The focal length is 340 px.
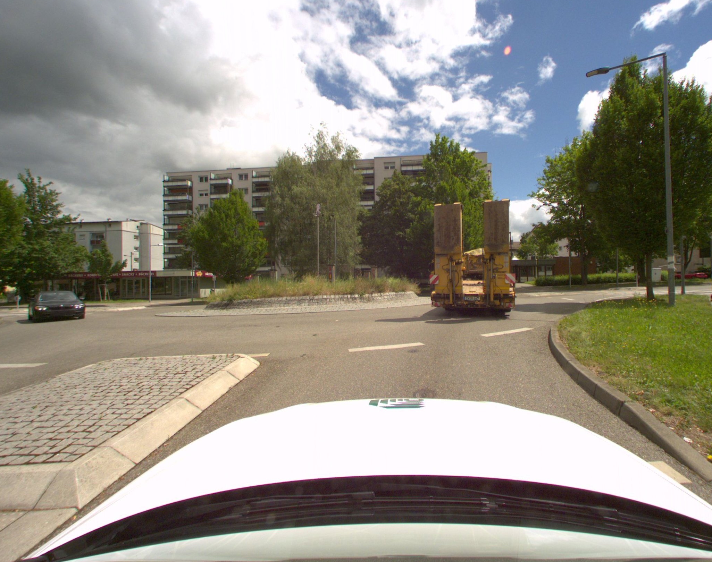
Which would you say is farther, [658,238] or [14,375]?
[658,238]

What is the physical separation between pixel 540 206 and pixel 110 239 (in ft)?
303

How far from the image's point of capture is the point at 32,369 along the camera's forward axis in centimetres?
644

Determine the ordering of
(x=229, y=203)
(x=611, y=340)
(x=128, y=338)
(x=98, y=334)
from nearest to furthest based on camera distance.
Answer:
(x=611, y=340) → (x=128, y=338) → (x=98, y=334) → (x=229, y=203)

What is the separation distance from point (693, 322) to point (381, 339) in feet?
21.4

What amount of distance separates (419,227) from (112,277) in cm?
3768

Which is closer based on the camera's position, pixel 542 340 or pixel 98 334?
pixel 542 340

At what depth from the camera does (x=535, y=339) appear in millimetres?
6435

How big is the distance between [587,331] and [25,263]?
5371 cm

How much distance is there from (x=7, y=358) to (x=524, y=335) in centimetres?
1064

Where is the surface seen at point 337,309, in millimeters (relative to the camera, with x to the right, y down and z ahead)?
(-614, 1044, 12600)

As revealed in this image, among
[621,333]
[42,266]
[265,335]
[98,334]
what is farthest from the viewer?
[42,266]

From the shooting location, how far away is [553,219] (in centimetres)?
3316

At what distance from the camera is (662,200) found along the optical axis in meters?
11.1

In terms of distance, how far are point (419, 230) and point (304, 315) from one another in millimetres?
21748

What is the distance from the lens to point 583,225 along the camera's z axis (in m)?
30.5

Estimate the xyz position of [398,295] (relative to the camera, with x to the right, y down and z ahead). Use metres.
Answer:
(2.13, 0.72, 16.52)

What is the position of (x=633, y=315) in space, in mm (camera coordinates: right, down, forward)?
(6542, 823, 7302)

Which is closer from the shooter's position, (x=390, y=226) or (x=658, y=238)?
(x=658, y=238)

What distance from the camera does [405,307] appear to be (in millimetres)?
12937

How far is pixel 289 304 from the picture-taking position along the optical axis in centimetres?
1455

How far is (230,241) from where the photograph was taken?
31.1 meters

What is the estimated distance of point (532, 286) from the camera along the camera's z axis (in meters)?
37.9
